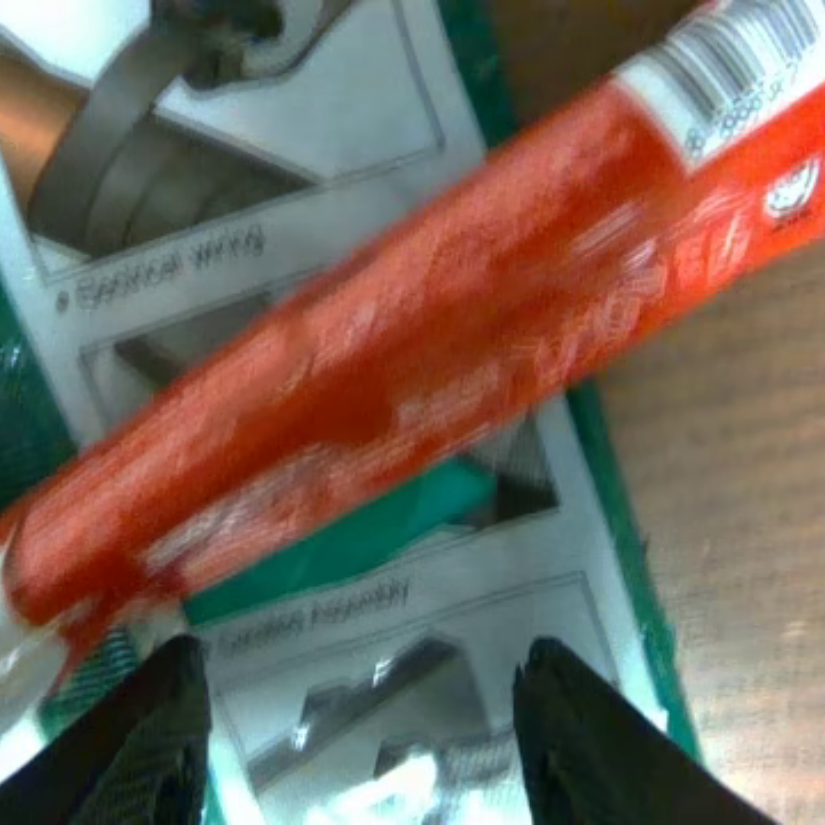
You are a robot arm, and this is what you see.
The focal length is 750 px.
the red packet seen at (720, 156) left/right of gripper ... right
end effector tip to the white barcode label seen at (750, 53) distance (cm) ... 8
